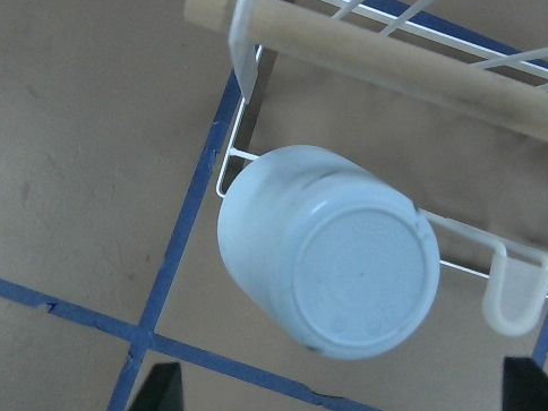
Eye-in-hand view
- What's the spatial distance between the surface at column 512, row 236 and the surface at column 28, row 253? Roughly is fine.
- About 0.29m.
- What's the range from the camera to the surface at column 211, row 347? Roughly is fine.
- About 0.33m.
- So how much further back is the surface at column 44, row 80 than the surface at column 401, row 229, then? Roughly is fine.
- About 0.15m.
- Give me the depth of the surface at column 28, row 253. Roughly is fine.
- About 0.32m.
